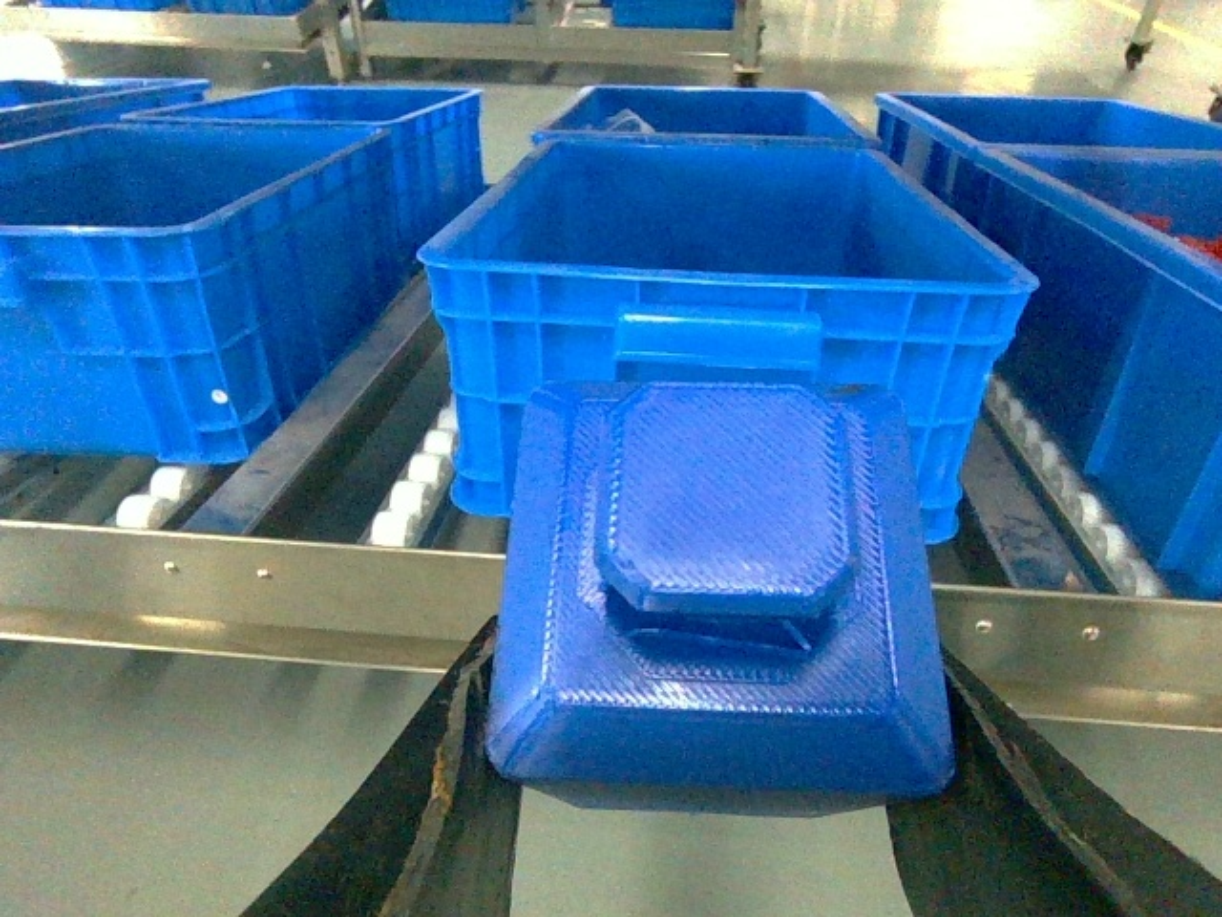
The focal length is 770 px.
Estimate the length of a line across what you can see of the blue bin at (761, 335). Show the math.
Real size ≈ 30.1 cm
Edge pixels: (440, 317), (1000, 350)
Apparent size = √((1000 − 440)² + (350 − 317)²) = 561 px
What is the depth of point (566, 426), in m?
0.080
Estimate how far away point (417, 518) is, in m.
0.514
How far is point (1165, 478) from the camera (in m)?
0.445
